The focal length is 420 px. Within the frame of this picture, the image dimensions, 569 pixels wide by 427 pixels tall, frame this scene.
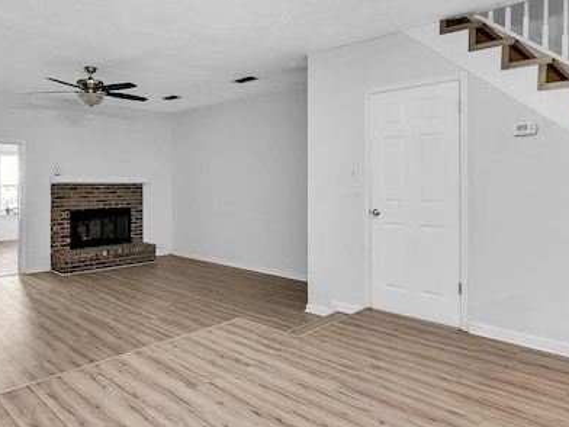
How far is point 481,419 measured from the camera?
2573 millimetres

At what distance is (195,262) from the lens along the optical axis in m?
7.38

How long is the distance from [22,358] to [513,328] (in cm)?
385

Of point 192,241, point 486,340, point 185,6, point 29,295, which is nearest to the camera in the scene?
point 185,6

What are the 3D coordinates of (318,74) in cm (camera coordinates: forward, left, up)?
(447, -34, 147)

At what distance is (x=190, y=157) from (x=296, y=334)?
489 cm

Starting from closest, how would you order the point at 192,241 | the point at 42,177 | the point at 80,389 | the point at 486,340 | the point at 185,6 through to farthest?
the point at 80,389, the point at 185,6, the point at 486,340, the point at 42,177, the point at 192,241

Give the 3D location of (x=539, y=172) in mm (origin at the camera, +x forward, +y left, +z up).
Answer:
(3507, -1855, 328)

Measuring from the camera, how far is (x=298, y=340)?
3.49 metres

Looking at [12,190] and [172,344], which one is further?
[12,190]

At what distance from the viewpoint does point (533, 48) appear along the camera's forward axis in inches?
143

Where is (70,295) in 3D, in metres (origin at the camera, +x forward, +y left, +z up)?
(4.92, 2.66, -1.02)

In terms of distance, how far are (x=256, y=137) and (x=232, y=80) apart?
1.26 m

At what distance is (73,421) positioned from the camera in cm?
220

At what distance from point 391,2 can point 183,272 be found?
473 centimetres

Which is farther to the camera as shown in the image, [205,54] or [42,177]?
[42,177]

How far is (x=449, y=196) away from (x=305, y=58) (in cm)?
212

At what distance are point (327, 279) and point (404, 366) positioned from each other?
154cm

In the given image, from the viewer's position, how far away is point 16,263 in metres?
6.56

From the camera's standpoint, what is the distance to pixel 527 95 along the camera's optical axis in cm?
350

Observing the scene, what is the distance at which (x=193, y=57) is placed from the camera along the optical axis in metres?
4.43

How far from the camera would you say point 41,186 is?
19.8 ft

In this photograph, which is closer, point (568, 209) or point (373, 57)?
point (568, 209)
